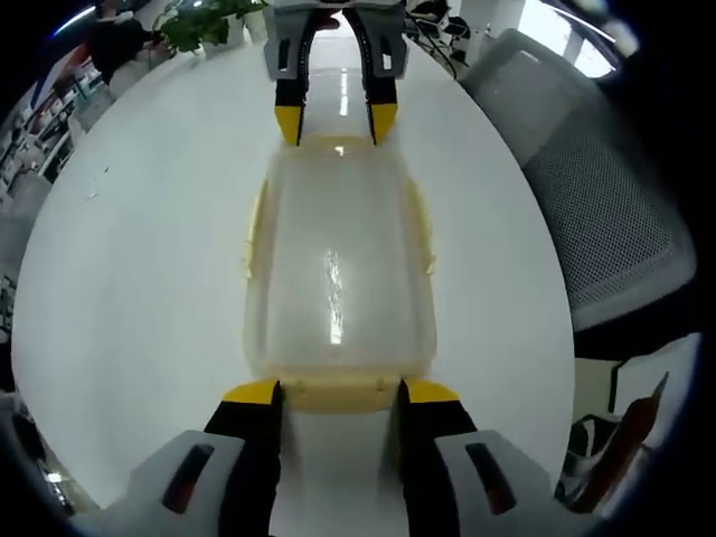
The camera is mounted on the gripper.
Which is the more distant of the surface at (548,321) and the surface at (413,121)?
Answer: the surface at (413,121)
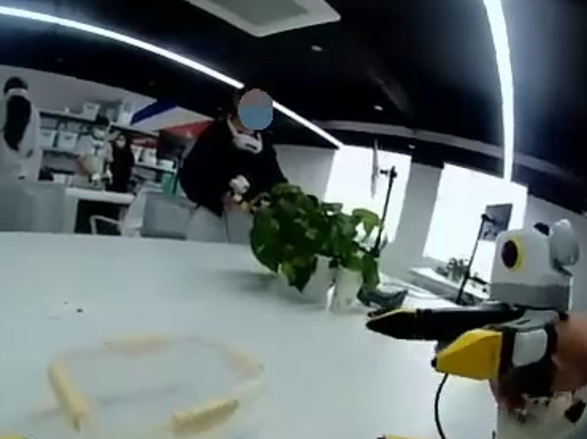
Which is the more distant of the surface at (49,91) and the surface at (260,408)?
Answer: the surface at (49,91)
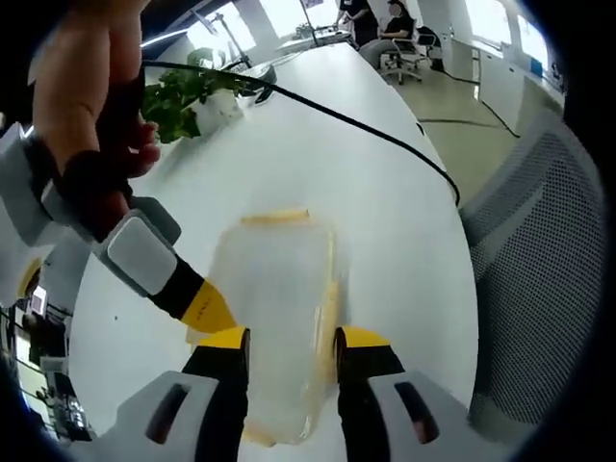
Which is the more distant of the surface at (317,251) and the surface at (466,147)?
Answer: the surface at (466,147)
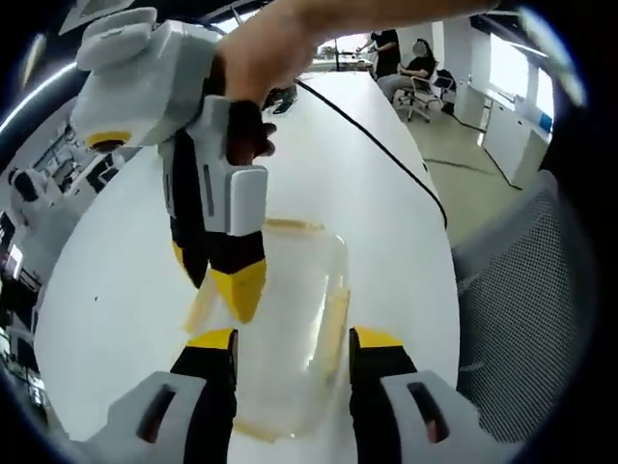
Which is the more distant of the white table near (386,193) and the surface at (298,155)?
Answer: the surface at (298,155)
